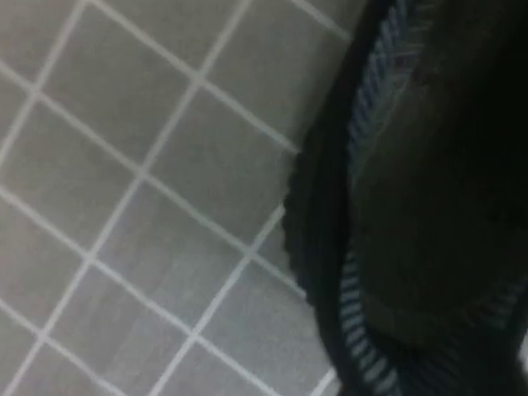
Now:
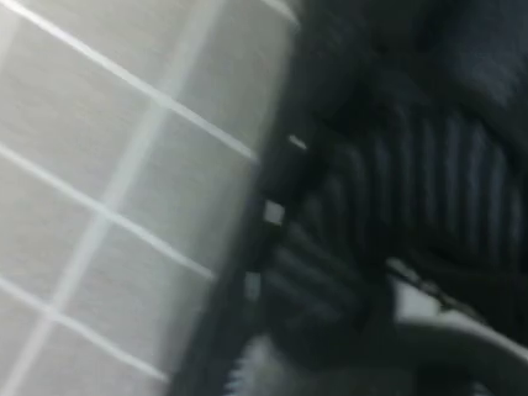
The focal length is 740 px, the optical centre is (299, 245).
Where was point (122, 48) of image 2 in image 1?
out of view
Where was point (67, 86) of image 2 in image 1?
out of view
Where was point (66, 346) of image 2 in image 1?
[207, 114]
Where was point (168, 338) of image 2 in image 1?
[303, 109]
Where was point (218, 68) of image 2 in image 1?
out of view
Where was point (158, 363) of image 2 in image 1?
[292, 134]
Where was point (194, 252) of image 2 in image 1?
[335, 17]
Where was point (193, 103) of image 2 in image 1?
out of view
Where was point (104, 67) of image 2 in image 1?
out of view
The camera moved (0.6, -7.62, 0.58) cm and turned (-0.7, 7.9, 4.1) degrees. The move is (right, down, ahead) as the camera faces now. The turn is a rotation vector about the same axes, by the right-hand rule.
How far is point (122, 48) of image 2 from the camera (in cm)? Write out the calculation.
In image 1: out of view, so can't triangulate
Depth by eye ≈ 21.1 cm
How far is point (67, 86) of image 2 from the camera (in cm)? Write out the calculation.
In image 1: out of view, so can't triangulate
Depth by eye ≈ 21.6 cm
